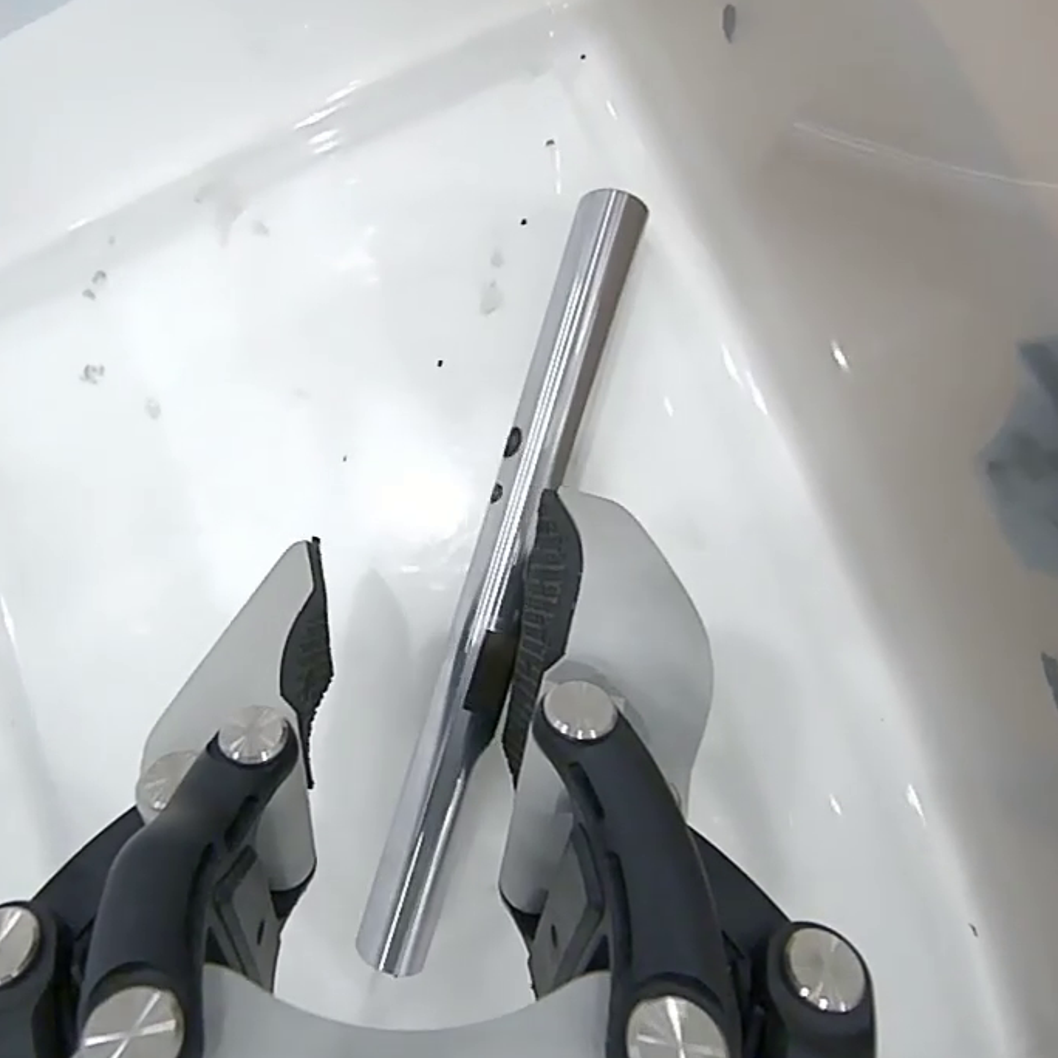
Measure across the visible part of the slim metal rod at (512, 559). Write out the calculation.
Actual size ≈ 15.8 cm
Endpoints: (388, 975), (623, 192)
Size in pixels = √((623 - 388)² + (975 - 192)²) = 818 px
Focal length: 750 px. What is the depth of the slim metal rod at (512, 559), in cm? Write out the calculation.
Distance from the camera = focal length × actual size / size in pixels = 750 × 15.8 / 818 = 14.5 cm
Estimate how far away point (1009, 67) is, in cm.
6.5
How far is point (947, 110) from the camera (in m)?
0.074
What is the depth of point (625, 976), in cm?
6.2
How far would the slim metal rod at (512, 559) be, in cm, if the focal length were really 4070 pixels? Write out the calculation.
Distance from the camera = focal length × actual size / size in pixels = 4070 × 15.8 / 818 = 78.6 cm
